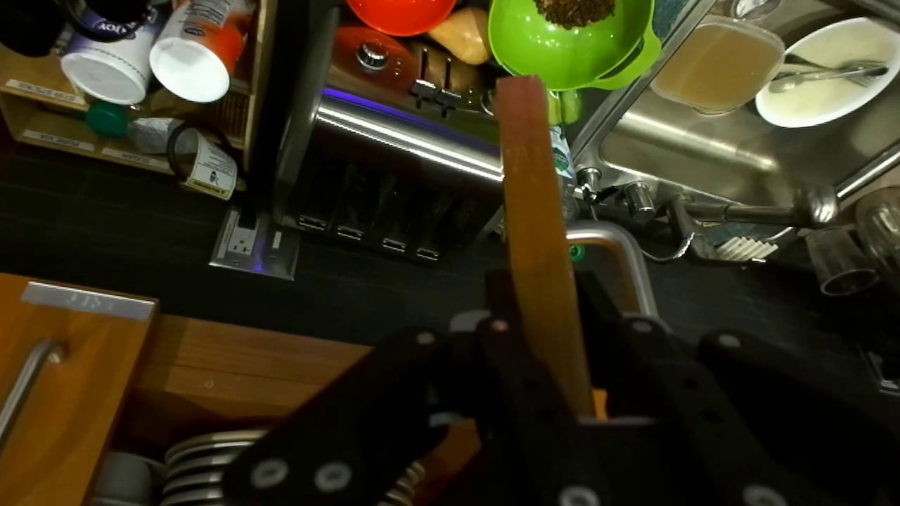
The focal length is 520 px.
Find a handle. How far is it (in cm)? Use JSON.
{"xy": [616, 81], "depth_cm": 70.4}
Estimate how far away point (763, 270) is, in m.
1.194
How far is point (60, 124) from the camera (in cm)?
72.5
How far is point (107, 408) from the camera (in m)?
0.325
